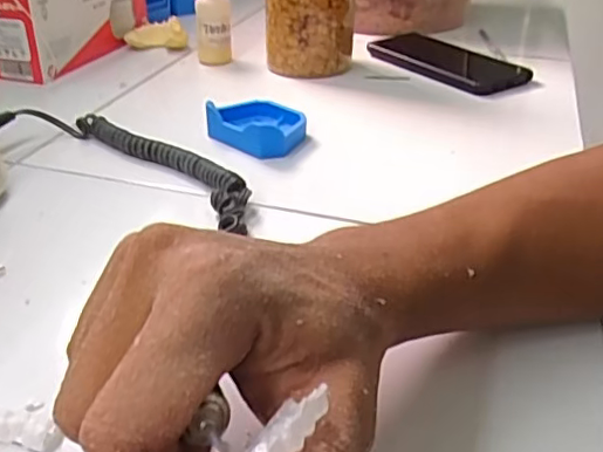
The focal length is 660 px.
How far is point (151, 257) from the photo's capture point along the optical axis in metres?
0.198

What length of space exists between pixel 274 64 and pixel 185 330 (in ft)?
1.696

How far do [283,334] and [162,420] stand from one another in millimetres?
44

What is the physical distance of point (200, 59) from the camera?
0.687 meters

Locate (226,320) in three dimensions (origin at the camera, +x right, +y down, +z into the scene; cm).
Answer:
(-2.0, 2.6, 17.8)

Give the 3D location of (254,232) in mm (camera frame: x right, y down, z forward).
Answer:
(-29, 4, 406)

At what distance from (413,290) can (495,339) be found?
87 mm

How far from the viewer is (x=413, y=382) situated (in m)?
0.292

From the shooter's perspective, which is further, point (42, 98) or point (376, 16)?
point (376, 16)

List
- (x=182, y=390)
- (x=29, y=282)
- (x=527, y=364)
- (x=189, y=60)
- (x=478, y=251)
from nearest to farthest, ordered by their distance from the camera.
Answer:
(x=182, y=390), (x=478, y=251), (x=527, y=364), (x=29, y=282), (x=189, y=60)

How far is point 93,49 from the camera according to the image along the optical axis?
715mm

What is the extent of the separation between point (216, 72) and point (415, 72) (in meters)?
0.205

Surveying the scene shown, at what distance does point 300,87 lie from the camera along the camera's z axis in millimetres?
641

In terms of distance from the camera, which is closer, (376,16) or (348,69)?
(348,69)

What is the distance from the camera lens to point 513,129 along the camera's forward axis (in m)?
0.566

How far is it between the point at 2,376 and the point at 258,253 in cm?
16.8

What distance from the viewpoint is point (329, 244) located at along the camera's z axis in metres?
0.256

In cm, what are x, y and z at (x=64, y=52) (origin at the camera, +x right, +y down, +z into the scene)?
(-23.7, -17.4, 64.0)

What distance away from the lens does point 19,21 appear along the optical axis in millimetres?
600

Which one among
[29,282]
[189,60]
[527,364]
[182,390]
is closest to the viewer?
[182,390]

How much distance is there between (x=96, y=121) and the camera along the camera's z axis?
0.518 m

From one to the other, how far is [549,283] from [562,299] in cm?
1.4

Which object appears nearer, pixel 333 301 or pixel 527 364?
pixel 333 301
